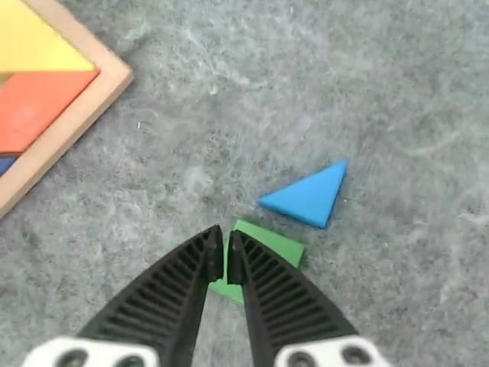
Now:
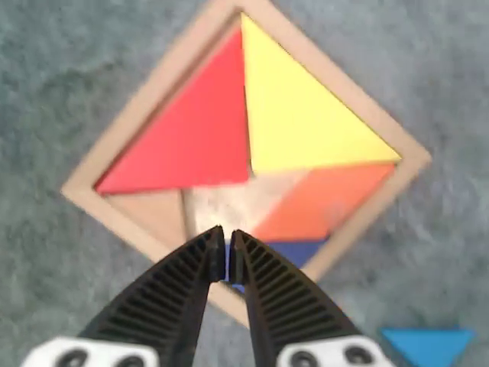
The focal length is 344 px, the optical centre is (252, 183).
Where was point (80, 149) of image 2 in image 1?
out of view
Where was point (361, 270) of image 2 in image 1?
[208, 146]
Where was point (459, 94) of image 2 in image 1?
out of view
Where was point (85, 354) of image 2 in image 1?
on the gripper
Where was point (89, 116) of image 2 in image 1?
out of view
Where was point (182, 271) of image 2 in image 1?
on the gripper
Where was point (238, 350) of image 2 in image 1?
[123, 279]
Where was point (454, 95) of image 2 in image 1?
out of view
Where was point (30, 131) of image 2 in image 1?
out of view
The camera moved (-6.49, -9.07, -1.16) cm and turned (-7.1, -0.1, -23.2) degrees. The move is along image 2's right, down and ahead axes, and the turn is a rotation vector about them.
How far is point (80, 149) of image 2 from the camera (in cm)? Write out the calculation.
Match in image 1: out of view, so can't triangulate
Depth by eye ≈ 16.0 cm
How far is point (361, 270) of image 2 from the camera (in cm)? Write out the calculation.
Match in image 1: (208, 146)
Lens distortion: small
With the camera's turn undone = (208, 146) rotated by (7.1, 0.1, 23.2) degrees = (235, 89)
Parallax in y = 89 − 270 = -181 px
Pixels from centre = 89 − 183 = -94 px
Depth = (focal length × move down − pixels from centre × move ahead) / parallax = (344 × (-9.07) − (-94) × (-1.16)) / (-181) = (-3120.08 − 109.04) / (-181) = -3229.12 / (-181) = 17.8 cm
